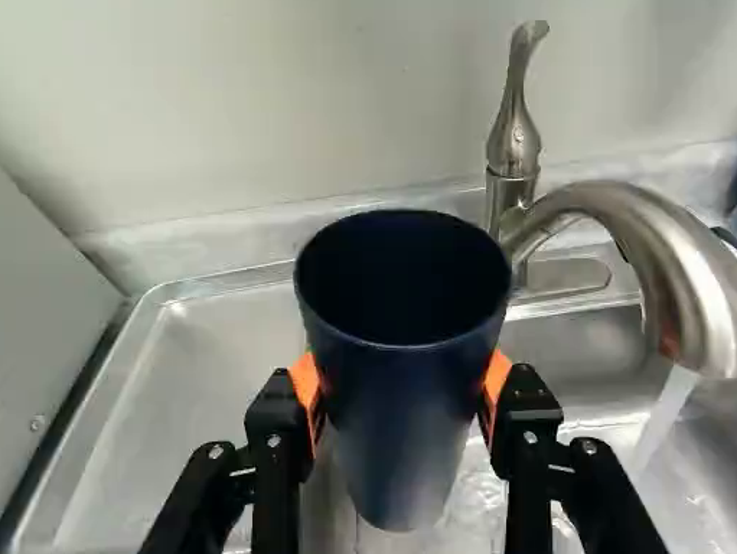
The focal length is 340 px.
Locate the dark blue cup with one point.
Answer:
[407,433]

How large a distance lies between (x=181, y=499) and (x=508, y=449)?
10.7cm

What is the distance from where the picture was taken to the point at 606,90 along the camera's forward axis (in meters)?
0.357

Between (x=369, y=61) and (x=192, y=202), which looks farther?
(x=192, y=202)

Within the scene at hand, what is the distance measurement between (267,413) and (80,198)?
0.471m

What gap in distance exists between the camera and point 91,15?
1.067ft

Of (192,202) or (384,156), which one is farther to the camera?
(192,202)

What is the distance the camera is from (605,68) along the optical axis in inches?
13.52

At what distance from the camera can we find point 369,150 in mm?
407

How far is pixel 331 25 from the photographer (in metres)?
0.328

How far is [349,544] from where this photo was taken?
0.325m

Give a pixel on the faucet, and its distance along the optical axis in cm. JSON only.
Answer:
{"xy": [645, 247], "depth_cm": 16.2}

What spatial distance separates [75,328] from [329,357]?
44.1 cm

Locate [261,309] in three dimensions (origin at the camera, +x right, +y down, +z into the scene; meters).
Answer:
(-0.137, 0.043, 0.459)

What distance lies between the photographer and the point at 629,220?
0.172 m

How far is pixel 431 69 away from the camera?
35.0cm

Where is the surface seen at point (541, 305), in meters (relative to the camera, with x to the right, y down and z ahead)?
(0.200, 0.033, 0.383)

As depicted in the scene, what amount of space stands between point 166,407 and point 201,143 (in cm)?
29.1

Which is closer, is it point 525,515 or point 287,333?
point 525,515
